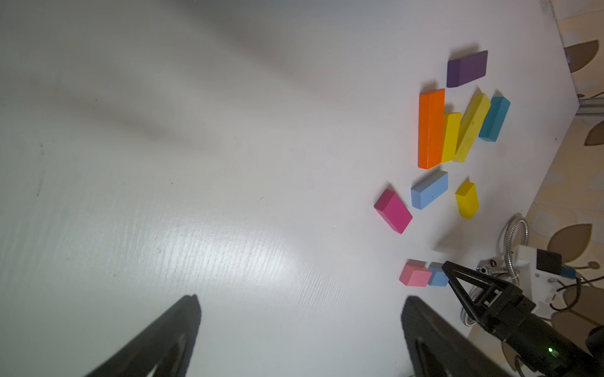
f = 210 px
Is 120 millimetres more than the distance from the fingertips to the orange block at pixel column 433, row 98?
No.
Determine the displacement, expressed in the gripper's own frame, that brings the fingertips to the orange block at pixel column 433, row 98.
Right 155 millimetres; up 64 millimetres; forward 203 millimetres.
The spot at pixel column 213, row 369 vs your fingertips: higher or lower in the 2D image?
Lower.
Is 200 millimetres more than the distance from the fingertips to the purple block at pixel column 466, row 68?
No.
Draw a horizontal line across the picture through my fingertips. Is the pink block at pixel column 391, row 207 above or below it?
Above.
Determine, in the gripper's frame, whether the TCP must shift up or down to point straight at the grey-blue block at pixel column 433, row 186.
Down.
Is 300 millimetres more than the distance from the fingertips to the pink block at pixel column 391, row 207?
Yes.
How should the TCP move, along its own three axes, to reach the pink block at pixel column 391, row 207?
Right 112 millimetres; down 52 millimetres; forward 163 millimetres.
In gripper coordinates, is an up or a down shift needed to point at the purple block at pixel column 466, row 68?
Up.
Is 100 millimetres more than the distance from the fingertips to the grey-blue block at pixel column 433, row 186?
No.
